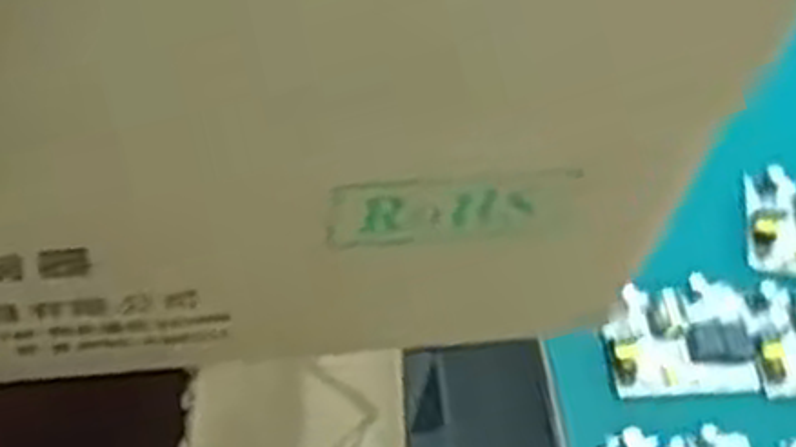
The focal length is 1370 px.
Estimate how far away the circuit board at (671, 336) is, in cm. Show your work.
Edges: (602, 335), (753, 335)
Physical size ≈ 8.5 cm
Size in the image = 753 - 602 = 151 px
Distance = focal length × physical size / size in the image = 1370 × 8.5 / 151 = 77.1 cm
